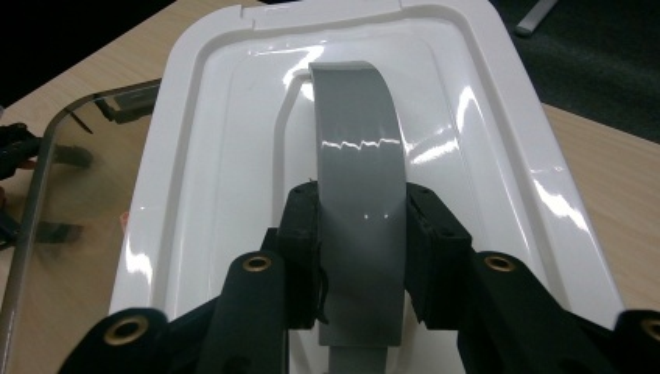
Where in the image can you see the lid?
[234,156]

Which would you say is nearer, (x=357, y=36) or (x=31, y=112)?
(x=357, y=36)

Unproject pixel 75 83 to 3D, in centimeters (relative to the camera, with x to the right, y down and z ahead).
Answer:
(-35.7, -14.5, 47.2)

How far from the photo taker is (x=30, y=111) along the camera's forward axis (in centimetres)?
44.8

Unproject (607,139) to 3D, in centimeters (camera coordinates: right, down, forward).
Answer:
(30.8, -5.2, 37.1)

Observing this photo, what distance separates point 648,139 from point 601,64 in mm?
385

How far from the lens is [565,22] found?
149.5cm

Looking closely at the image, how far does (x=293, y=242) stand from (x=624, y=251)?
36.0 centimetres

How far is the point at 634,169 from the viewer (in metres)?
0.348

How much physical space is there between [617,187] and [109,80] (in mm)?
631

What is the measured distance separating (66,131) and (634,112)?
1.611 m

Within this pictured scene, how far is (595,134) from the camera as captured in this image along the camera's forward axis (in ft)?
1.231

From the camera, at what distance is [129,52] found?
1.658ft

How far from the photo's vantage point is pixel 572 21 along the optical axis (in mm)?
1498

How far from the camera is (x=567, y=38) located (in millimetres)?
1438

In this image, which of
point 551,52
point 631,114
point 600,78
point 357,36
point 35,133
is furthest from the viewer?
point 551,52

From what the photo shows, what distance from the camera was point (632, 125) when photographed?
3.842ft

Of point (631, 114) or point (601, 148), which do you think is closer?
point (601, 148)
